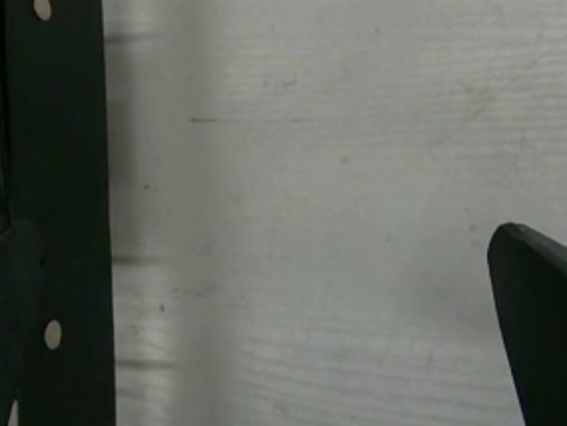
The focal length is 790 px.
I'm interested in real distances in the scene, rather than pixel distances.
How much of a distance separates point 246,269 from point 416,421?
71 millimetres

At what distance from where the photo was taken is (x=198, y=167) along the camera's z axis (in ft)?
0.876

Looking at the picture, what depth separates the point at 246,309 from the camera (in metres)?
0.263

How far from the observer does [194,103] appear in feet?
0.875

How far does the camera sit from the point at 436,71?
0.237 m

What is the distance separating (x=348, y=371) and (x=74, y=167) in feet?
0.345

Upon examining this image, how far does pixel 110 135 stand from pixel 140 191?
0.077 feet

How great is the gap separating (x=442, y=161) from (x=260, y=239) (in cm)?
6.4

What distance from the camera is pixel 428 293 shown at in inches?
9.50

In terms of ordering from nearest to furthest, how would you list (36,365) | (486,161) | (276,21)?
1. (36,365)
2. (486,161)
3. (276,21)

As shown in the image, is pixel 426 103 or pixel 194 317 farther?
pixel 194 317

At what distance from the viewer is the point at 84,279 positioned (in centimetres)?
23.5

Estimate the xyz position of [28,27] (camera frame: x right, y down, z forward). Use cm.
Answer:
(-7.1, -5.1, 21.3)

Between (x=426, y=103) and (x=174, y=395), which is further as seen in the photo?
(x=174, y=395)

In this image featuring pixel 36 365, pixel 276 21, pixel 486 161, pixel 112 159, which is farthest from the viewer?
pixel 112 159

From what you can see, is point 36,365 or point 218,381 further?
point 218,381

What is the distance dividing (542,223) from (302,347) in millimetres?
84

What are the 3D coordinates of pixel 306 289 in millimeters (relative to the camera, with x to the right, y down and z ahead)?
(7, 24, 255)

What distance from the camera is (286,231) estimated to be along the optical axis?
25.7 cm

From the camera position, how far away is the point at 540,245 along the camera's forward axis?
0.130 metres

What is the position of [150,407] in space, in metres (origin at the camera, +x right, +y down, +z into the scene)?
(-0.046, 0.067, 0.277)

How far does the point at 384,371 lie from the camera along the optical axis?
247 mm
